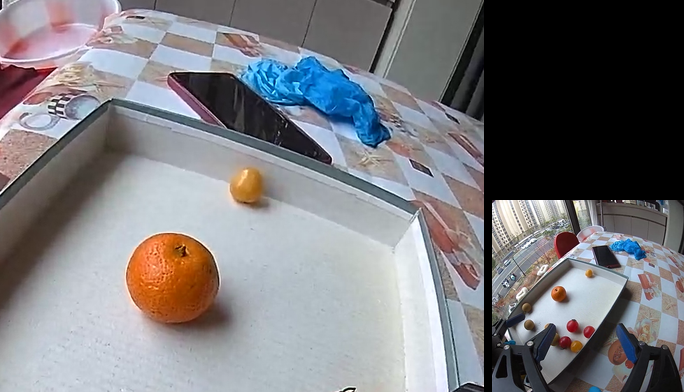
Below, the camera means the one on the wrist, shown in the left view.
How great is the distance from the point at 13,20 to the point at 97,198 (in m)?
1.189

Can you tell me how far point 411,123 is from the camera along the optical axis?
0.535 meters

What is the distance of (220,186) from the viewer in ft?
0.894

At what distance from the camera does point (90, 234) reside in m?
0.205

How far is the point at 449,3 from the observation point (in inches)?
54.44

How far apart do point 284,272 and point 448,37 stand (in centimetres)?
161.8

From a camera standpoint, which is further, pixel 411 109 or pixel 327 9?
pixel 327 9

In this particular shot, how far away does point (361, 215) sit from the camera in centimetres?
27.4

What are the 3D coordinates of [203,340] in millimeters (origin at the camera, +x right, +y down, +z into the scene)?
(-16, 60, 172)

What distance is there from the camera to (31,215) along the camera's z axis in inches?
7.71

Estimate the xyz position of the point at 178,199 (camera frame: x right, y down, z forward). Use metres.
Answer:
(-0.036, 0.002, 0.249)

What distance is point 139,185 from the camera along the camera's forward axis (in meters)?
0.250

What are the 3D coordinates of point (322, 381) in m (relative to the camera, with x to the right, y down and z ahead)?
(0.037, 0.078, 0.173)

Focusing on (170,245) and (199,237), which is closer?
(170,245)

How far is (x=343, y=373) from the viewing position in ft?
0.595

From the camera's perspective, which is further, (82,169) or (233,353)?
(82,169)

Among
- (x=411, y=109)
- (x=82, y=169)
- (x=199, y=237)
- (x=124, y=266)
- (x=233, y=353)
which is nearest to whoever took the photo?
(x=233, y=353)

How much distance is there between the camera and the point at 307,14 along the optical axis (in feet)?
5.164

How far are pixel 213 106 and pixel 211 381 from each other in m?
0.249

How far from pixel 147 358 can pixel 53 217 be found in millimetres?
96

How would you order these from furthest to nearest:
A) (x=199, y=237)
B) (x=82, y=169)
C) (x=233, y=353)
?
(x=82, y=169) → (x=199, y=237) → (x=233, y=353)

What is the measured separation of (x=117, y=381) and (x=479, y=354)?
214 mm

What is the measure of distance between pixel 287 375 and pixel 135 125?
7.04 inches
